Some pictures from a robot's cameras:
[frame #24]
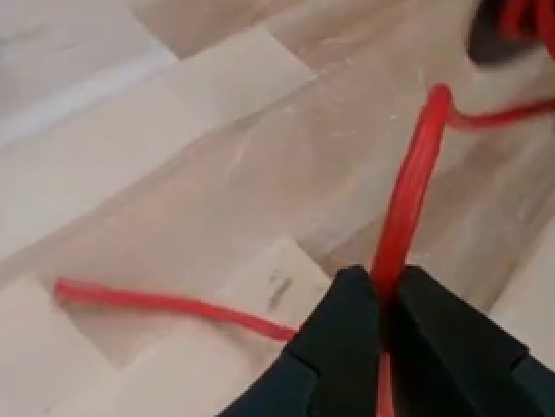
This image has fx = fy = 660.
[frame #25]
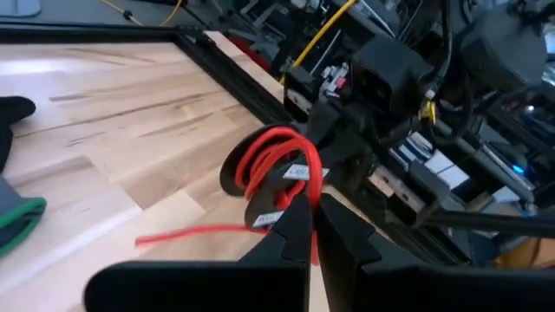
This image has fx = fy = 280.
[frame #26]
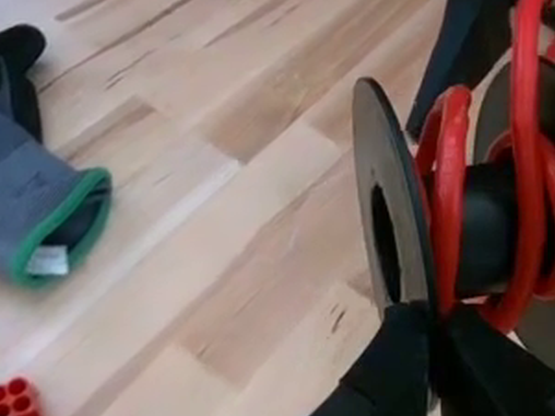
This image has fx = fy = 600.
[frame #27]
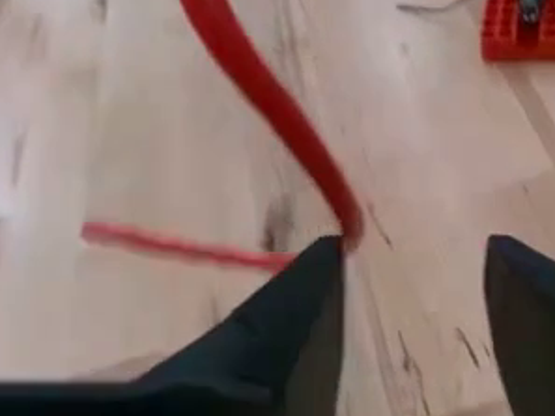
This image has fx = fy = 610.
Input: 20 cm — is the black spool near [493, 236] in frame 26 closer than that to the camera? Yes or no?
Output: yes
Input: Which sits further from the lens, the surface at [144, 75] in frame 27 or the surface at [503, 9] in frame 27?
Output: the surface at [144, 75] in frame 27
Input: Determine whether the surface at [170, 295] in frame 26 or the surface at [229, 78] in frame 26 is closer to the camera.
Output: the surface at [170, 295] in frame 26
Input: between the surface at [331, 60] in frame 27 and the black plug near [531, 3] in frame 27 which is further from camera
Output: the surface at [331, 60] in frame 27
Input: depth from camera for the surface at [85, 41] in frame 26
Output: approx. 41.9 cm
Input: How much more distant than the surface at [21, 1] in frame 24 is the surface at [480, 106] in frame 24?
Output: approx. 6.7 cm
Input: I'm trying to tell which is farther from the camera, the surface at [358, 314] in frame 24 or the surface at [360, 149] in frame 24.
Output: the surface at [360, 149] in frame 24
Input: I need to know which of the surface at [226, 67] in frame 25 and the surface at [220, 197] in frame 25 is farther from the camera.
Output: the surface at [226, 67] in frame 25
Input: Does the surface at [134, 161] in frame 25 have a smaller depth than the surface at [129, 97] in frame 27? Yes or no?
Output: yes
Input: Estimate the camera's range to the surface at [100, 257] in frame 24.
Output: approx. 22.4 cm
